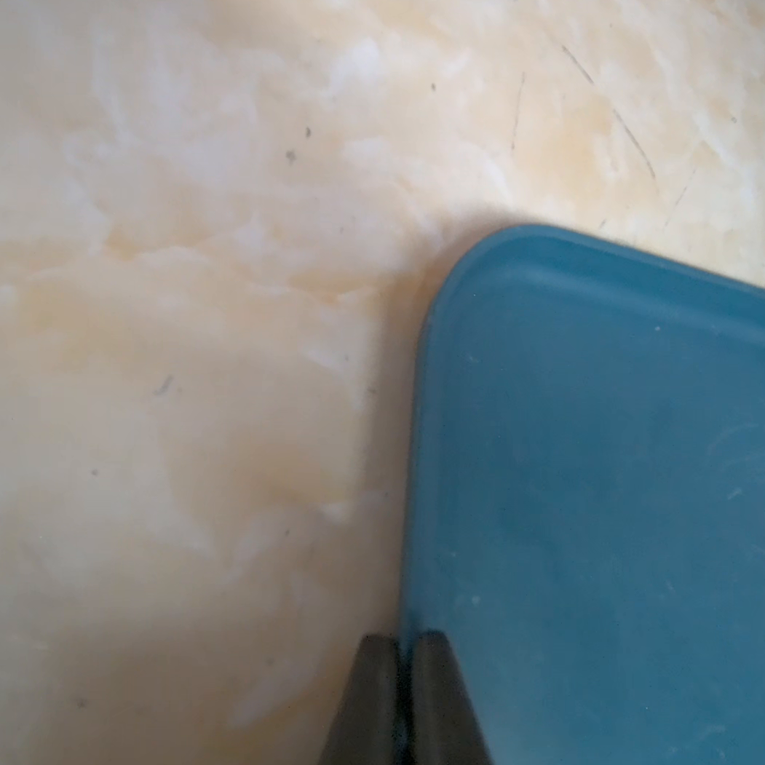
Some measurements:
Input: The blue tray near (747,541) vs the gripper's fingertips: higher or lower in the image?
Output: higher
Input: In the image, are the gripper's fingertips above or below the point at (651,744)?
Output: above
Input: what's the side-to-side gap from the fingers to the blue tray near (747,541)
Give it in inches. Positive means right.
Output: +3.7
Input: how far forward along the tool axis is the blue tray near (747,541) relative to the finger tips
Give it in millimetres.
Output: 39
